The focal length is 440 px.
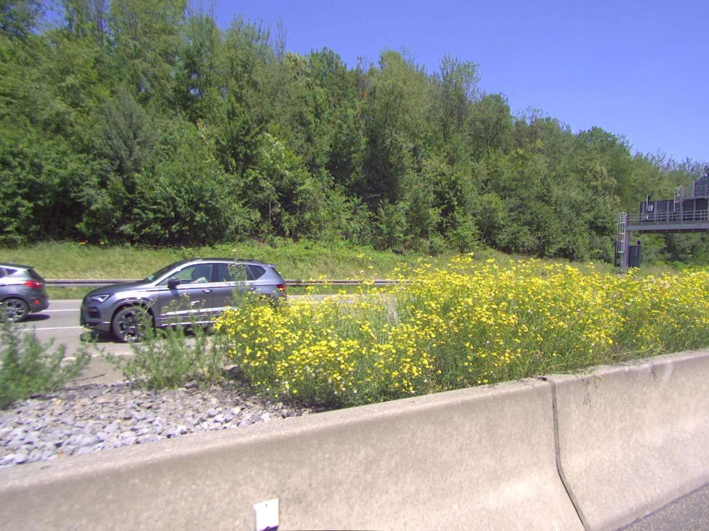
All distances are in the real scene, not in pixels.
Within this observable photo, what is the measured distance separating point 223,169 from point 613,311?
31576 mm

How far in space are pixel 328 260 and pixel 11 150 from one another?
18602 millimetres

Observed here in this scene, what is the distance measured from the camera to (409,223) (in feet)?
132

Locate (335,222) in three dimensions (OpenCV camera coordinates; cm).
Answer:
(-161, -345, 3644)

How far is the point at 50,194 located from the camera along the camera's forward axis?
22973 millimetres

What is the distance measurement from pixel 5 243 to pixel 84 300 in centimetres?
1451

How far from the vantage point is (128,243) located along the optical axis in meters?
24.8

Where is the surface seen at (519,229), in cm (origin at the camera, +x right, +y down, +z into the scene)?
(1807, -382, 4906)

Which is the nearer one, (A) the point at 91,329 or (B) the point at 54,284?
(A) the point at 91,329

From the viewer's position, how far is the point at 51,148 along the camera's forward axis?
23402mm

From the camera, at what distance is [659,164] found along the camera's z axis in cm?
8245

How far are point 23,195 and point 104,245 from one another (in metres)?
4.72

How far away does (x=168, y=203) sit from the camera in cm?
2561

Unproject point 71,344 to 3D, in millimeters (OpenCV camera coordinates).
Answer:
(-4964, 1340, 7417)

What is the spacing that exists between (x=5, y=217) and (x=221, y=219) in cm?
1160

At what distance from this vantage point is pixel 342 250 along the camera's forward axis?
32370mm

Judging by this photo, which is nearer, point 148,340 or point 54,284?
point 148,340

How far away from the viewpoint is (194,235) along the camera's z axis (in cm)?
2819

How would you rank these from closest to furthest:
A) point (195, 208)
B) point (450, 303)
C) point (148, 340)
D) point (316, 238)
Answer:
point (450, 303) → point (148, 340) → point (195, 208) → point (316, 238)

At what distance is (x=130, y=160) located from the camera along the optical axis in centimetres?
2546

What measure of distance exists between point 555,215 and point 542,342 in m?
52.5

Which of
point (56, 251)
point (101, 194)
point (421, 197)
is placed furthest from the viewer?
point (421, 197)

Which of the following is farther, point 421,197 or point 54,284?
point 421,197
